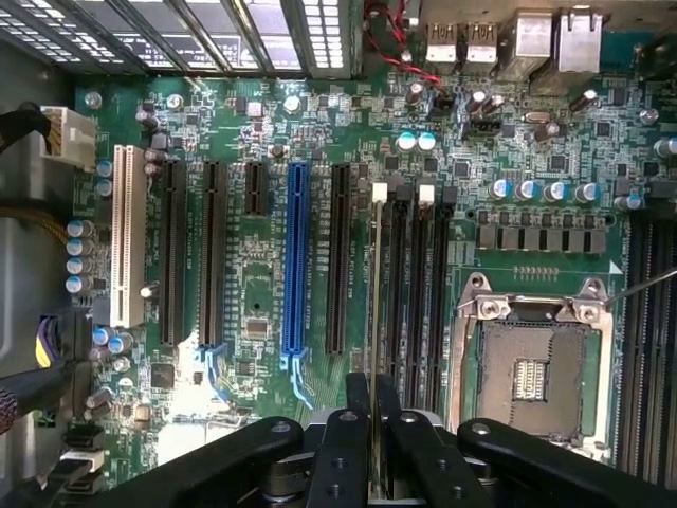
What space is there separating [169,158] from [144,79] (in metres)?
0.041

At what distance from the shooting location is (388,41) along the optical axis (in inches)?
7.43

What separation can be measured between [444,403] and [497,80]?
6.22 inches

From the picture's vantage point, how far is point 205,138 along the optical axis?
20.6 cm

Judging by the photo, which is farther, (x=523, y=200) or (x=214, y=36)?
(x=523, y=200)

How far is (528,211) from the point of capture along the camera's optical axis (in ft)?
0.655

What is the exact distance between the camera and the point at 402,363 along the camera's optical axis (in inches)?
7.98

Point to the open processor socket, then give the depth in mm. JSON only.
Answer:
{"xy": [529, 372], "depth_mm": 201}

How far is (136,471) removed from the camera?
0.213 meters

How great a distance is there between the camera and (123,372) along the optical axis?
0.211m

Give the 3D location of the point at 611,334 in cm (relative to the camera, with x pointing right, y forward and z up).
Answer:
(13.3, 20.0, -3.7)

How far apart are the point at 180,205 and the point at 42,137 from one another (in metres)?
0.064

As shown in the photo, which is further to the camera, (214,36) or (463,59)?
(463,59)

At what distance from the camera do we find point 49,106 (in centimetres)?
18.3

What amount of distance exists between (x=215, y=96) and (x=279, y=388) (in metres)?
0.149

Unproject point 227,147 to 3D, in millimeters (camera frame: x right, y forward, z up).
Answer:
(-54, 205, 55)

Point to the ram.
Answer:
(376,295)

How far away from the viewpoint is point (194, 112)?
20.6cm

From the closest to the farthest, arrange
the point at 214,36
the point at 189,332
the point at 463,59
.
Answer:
the point at 214,36 < the point at 463,59 < the point at 189,332
